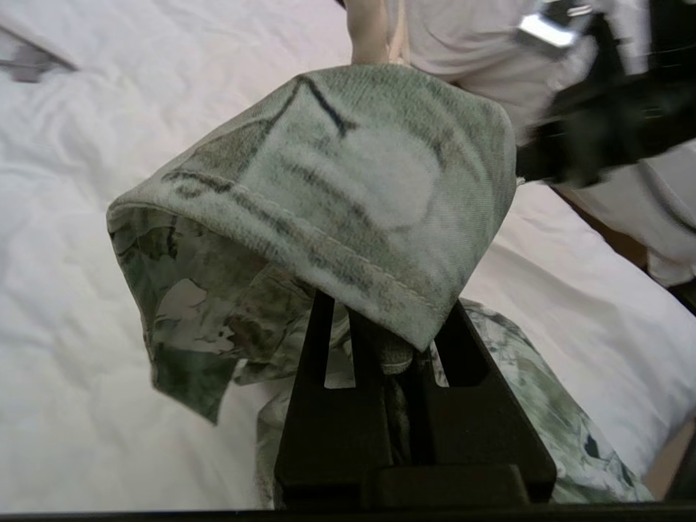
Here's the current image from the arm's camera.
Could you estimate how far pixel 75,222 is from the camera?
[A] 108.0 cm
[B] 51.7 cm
[B]
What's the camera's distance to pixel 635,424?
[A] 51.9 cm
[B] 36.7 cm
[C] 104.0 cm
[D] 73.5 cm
[A]
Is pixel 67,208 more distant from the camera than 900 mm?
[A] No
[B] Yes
[A]
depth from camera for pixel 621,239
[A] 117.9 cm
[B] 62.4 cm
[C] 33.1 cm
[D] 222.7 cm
[A]
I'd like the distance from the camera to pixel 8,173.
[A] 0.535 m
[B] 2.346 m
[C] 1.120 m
[A]
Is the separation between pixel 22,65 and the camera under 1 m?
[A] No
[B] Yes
[B]
